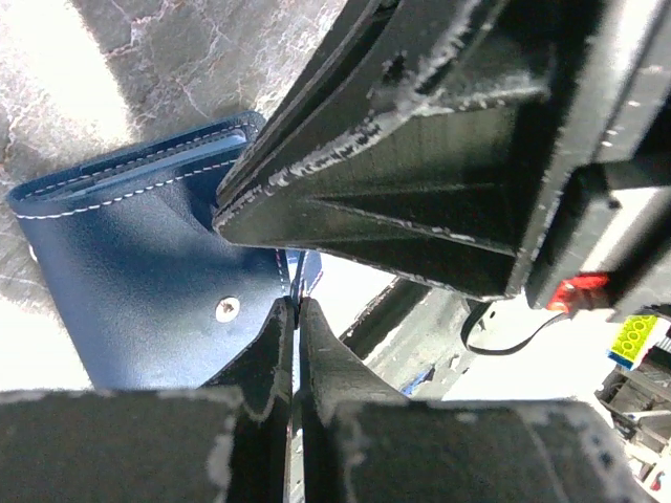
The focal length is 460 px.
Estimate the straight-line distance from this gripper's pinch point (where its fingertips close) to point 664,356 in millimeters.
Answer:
4286

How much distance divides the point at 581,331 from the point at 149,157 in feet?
1.72

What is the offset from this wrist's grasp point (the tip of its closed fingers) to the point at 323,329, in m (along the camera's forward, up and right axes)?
(-0.036, 0.000, 0.009)

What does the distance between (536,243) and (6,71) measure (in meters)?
0.12

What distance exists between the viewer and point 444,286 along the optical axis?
0.11 meters

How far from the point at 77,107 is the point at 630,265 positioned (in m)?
0.13

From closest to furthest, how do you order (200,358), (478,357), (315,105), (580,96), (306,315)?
(580,96) < (315,105) < (306,315) < (200,358) < (478,357)

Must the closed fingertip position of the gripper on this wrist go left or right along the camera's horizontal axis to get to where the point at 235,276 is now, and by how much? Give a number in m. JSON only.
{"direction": "left", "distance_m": 0.020}

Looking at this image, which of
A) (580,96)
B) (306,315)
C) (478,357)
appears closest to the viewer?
(580,96)

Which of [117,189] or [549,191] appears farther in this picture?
[117,189]

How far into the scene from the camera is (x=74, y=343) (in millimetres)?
126

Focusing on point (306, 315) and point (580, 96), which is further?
point (306, 315)

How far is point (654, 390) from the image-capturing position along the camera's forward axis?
14.284ft

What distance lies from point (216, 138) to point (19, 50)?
0.172ft

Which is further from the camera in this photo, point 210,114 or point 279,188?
point 210,114

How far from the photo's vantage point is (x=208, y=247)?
0.13m

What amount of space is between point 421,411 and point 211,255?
0.11m

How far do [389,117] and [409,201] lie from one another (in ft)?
0.12

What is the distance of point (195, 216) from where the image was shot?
0.420ft

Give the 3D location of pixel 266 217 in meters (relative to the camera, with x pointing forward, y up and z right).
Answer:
(0.111, 0.008, -0.017)

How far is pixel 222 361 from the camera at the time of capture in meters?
0.15

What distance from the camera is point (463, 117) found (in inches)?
3.18

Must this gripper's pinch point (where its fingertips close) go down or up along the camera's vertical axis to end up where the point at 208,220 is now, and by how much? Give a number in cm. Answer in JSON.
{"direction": "up", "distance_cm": 2.8}

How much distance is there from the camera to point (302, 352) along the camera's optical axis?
0.10 metres

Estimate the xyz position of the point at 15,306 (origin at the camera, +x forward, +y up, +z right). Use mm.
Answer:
(121, -16, -90)

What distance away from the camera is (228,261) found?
0.459ft

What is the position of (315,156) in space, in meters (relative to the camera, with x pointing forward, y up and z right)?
(0.085, 0.018, -0.004)
